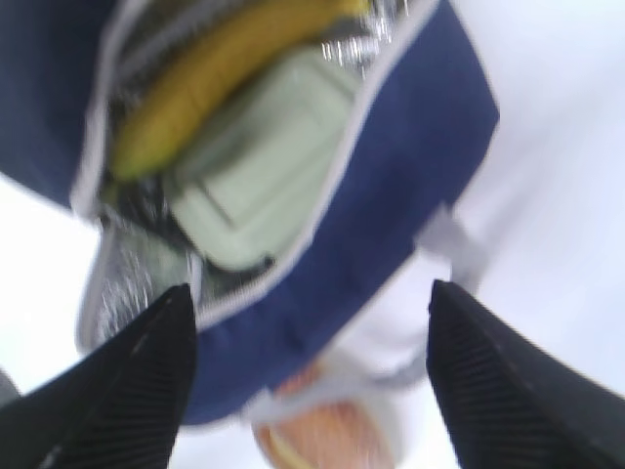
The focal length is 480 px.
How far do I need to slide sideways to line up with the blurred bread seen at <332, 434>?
14 millimetres to the right
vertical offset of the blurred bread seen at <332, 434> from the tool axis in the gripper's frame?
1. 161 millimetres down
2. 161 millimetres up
1
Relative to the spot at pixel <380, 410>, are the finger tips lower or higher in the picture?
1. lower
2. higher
2
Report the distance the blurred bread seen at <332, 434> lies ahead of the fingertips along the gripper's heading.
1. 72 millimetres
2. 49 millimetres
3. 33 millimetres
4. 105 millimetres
4
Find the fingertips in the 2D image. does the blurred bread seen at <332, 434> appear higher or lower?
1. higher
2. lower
2
